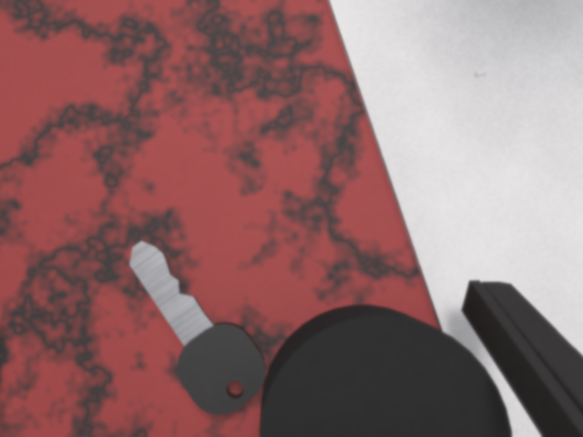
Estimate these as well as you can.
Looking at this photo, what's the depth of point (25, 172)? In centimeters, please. Estimated at 10.1 centimeters.
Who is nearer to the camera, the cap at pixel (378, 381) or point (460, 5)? The cap at pixel (378, 381) is the nearer one.
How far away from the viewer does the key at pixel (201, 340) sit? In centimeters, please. Close to 9.7 centimeters.
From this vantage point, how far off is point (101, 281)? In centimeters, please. Depth: 10.0 centimeters.
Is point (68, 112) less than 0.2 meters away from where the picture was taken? Yes.
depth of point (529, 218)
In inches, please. I'd say 4.1 inches.
